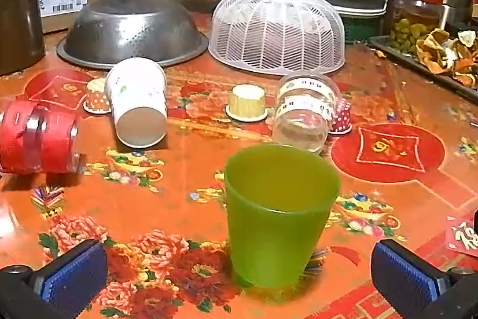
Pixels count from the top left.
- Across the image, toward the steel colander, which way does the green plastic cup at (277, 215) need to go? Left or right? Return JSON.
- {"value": "left"}
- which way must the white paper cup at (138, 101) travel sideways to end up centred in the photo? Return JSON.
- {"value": "right"}
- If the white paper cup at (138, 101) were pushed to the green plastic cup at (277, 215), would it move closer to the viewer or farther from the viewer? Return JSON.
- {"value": "closer"}
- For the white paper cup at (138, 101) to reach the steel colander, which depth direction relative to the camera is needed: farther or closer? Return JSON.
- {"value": "farther"}
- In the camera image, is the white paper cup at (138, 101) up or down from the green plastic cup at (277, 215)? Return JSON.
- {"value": "up"}
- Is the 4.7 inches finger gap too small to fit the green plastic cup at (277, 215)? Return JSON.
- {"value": false}
